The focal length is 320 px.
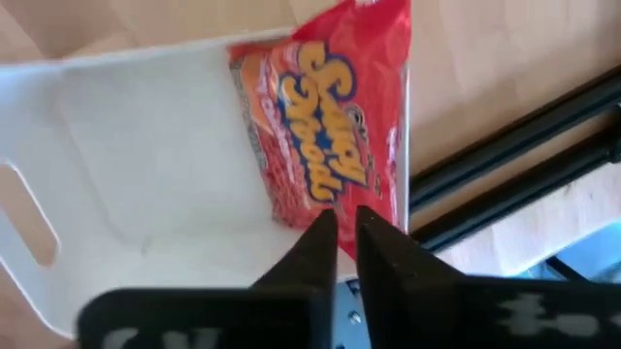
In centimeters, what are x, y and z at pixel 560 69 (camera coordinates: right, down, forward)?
(20.1, -8.3, 25.0)

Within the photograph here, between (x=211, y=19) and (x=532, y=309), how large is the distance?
20.5 cm

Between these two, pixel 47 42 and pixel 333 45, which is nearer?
pixel 333 45

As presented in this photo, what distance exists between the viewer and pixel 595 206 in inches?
12.20

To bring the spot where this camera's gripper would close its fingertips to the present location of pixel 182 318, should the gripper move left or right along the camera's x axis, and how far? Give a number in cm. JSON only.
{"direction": "left", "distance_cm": 2.5}

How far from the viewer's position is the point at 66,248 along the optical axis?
8.81 inches

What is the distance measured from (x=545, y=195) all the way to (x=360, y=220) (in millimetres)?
259

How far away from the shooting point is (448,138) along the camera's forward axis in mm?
254

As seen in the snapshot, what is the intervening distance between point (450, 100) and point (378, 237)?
0.199 meters

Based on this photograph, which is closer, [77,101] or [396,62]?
[396,62]

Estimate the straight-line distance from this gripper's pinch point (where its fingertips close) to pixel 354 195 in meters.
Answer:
0.051

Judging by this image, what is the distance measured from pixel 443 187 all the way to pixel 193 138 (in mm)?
192

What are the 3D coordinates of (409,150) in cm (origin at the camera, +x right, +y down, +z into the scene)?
(8.0, -1.8, 25.1)

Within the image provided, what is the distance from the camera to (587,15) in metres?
0.236

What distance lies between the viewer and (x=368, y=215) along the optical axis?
0.098 meters

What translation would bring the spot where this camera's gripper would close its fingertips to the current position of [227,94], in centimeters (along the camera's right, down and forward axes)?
(-6.4, -7.0, 9.6)

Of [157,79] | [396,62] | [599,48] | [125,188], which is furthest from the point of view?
[599,48]

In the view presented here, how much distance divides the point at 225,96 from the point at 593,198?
35.4 centimetres

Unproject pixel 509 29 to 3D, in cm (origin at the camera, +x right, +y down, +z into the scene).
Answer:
(14.7, -10.5, 22.9)

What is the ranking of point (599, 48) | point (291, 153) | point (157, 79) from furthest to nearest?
point (599, 48) > point (157, 79) > point (291, 153)

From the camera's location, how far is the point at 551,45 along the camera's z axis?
9.45 inches

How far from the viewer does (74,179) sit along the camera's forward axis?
0.207 meters

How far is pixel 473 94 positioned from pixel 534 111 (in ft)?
0.205

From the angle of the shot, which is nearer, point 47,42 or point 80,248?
point 47,42

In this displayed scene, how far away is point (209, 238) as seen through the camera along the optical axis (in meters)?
0.242

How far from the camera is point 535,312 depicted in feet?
0.114

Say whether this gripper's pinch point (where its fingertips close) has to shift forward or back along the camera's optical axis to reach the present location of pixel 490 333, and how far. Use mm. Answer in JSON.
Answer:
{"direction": "back", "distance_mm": 73}
